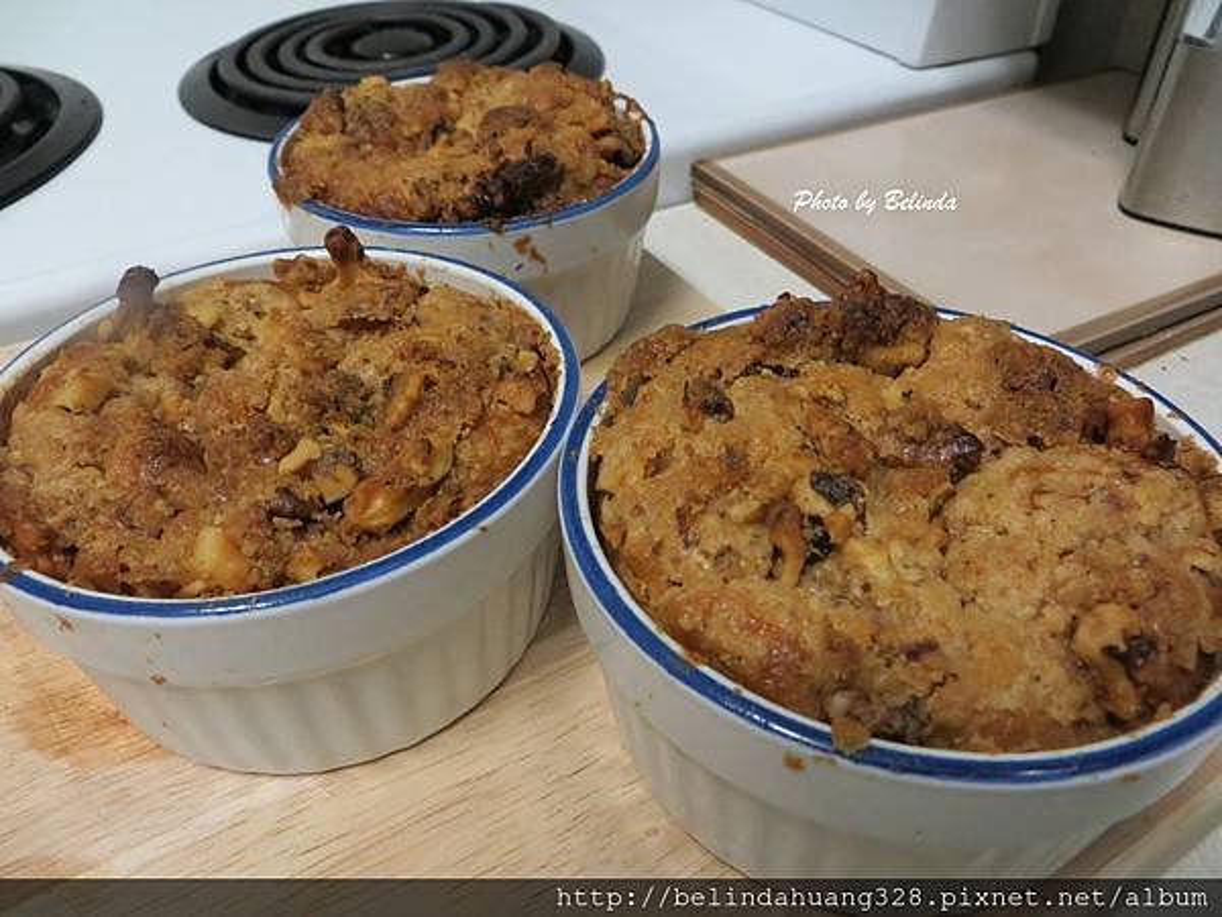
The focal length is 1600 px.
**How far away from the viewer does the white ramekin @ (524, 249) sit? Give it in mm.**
around 400mm

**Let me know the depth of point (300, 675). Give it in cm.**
around 31.6cm

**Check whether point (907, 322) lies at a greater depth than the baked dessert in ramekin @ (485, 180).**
no

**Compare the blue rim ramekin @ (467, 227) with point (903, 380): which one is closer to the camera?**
point (903, 380)

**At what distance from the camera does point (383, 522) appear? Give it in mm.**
around 320mm

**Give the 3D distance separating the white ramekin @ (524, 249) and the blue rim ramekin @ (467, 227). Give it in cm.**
around 1.6cm

